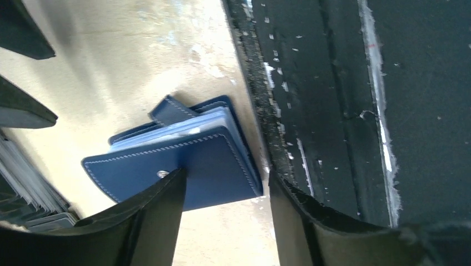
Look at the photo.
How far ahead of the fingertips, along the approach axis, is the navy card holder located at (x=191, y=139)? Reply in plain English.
That'd be 0.5 cm.
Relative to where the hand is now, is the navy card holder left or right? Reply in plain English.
The navy card holder? left.
